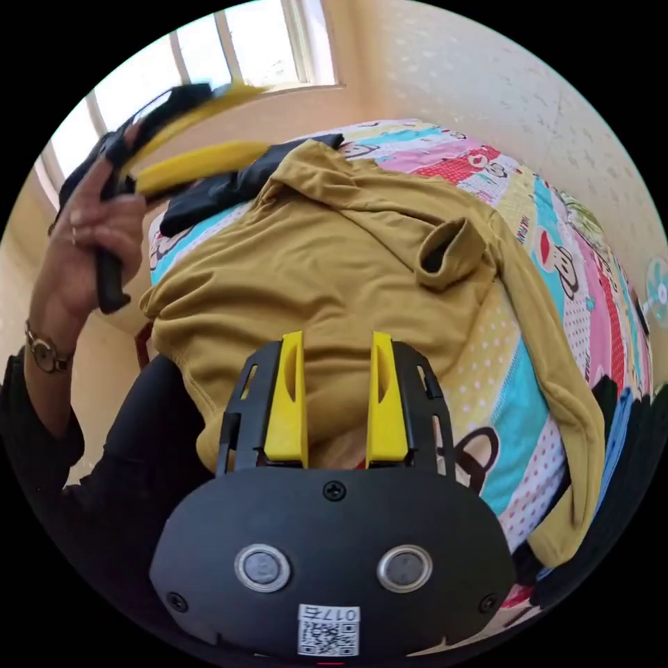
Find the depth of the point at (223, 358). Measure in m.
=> about 0.207 m
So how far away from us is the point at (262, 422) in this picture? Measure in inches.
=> about 2.7 in
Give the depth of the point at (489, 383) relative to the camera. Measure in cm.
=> about 18.6 cm
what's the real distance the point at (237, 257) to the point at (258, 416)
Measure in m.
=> about 0.284 m
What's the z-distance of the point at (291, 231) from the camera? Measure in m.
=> about 0.294 m
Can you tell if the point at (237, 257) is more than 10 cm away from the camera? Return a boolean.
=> true
